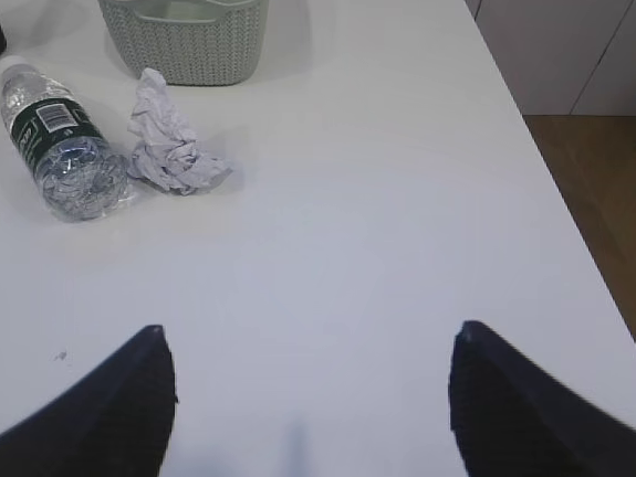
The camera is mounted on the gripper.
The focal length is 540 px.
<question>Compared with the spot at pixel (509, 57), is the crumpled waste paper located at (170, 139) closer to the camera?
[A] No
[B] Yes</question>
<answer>[B] Yes</answer>
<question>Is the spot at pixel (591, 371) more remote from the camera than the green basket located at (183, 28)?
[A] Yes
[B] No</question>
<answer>[B] No</answer>
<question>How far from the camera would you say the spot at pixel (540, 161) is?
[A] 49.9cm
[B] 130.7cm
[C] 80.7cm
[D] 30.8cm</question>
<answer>[A] 49.9cm</answer>
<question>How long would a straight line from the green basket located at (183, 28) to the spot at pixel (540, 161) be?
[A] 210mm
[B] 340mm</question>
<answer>[B] 340mm</answer>
